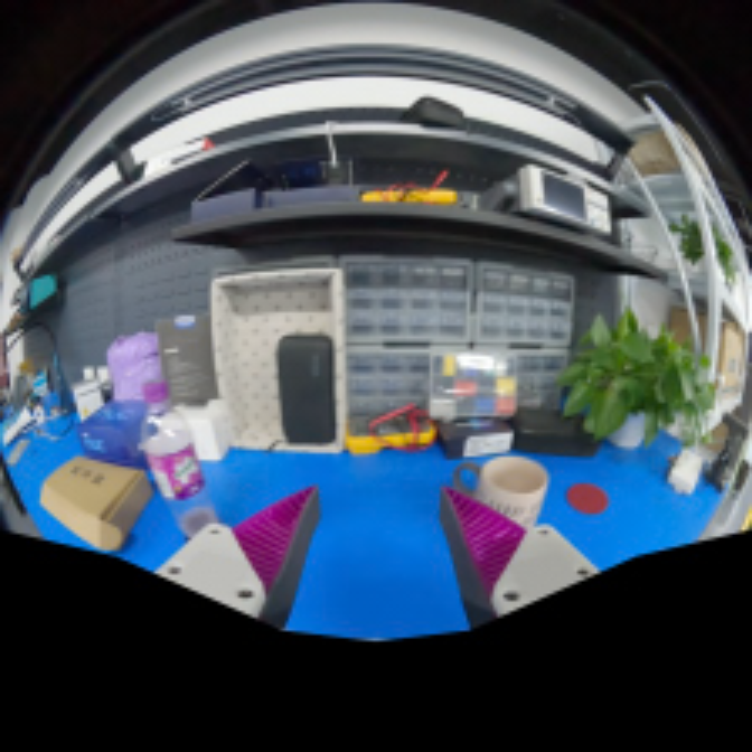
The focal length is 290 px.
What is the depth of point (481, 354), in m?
0.578
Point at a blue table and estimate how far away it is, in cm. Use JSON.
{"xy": [377, 505], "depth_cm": 41.6}
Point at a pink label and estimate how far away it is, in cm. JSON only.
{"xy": [176, 468], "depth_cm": 23.0}
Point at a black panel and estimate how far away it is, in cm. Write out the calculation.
Pixel: (303, 377)
Edges: (280, 389), (334, 389)
Size in the image = 334 - 280 = 54 px
True size: about 10.2 cm
Distance = focal length * true size / size in the image = 290 * 10.2 / 54 = 54.8 cm
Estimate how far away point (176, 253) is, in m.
0.670
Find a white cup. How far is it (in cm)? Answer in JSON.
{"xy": [209, 431], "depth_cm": 49.0}
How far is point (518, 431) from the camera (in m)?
0.523
